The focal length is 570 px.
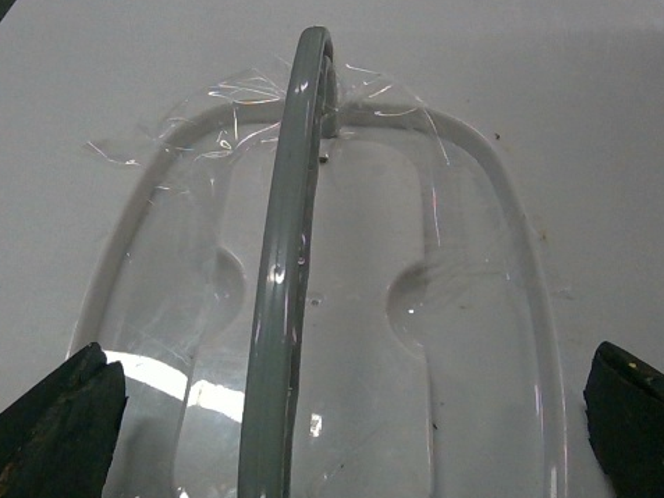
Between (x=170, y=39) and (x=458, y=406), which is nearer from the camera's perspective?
(x=458, y=406)

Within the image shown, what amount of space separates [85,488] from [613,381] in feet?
0.27

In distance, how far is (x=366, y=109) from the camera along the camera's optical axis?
157 mm

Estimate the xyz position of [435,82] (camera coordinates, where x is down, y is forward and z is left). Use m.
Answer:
(-0.050, 0.171, -0.031)

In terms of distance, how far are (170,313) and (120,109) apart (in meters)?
0.07

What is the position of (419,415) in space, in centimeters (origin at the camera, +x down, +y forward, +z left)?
(3.1, 10.6, -1.6)

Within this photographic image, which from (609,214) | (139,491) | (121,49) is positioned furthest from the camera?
(121,49)

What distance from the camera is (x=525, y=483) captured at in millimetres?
100

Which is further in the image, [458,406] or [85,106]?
[85,106]

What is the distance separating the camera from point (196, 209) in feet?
0.47

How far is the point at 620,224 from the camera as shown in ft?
0.46

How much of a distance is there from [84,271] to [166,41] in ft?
0.30

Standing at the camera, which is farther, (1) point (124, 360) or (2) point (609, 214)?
(2) point (609, 214)

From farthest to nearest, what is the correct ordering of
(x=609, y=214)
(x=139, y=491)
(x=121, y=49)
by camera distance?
(x=121, y=49), (x=609, y=214), (x=139, y=491)

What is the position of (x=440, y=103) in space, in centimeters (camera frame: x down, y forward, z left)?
(-4.3, 16.5, -3.1)

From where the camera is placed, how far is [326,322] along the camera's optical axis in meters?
0.12

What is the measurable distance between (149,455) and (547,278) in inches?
3.57

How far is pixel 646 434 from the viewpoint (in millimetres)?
86

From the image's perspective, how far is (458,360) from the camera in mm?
113

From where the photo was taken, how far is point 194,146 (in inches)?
6.16

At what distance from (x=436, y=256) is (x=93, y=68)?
4.87 inches

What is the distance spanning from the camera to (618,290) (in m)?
0.13

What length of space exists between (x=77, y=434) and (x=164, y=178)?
84 mm
